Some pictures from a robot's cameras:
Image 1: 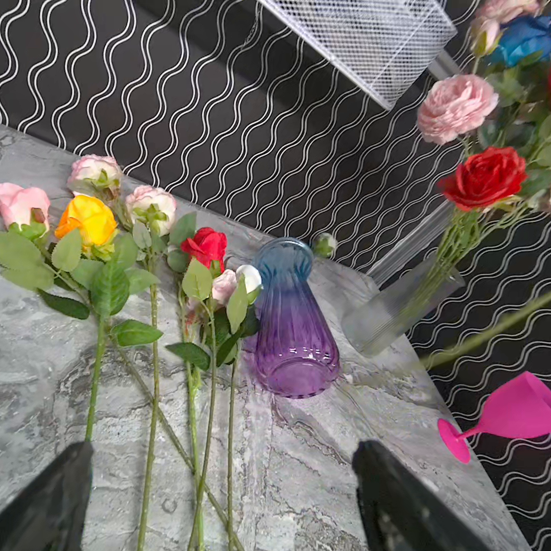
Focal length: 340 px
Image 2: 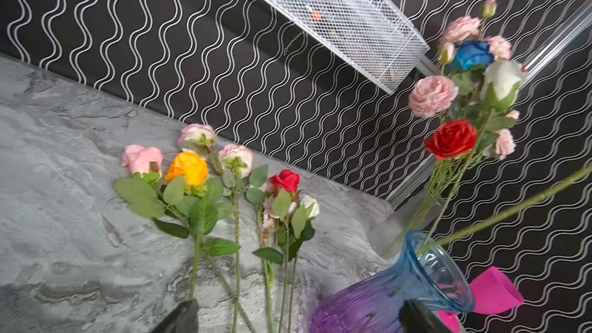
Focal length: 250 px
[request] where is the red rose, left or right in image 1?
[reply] right
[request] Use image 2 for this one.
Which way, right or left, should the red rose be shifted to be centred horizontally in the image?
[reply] left
